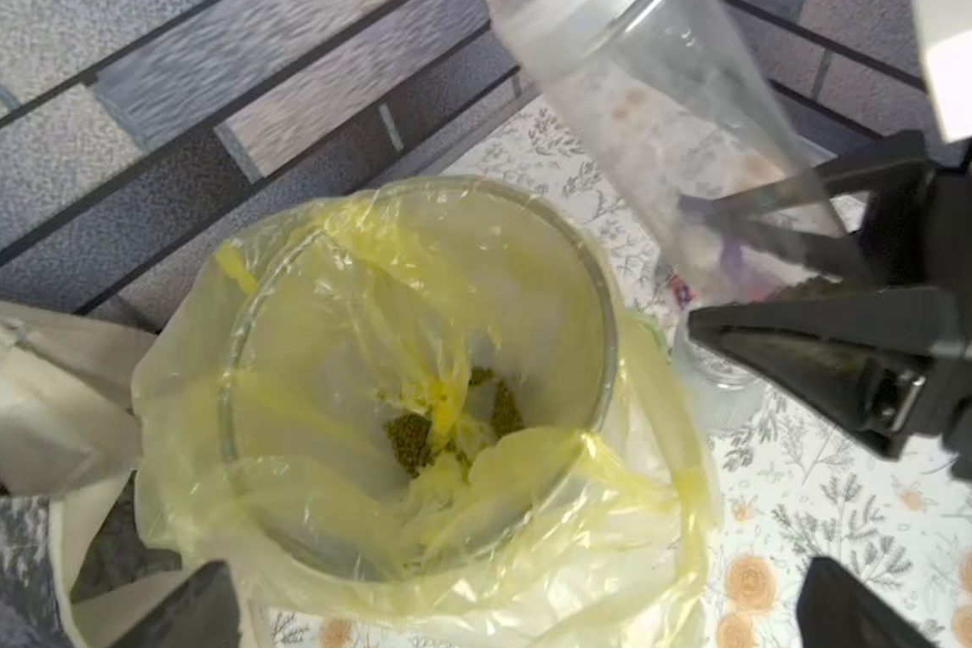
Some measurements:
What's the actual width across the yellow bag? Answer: 11.3 in
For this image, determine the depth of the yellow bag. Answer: 16.1 in
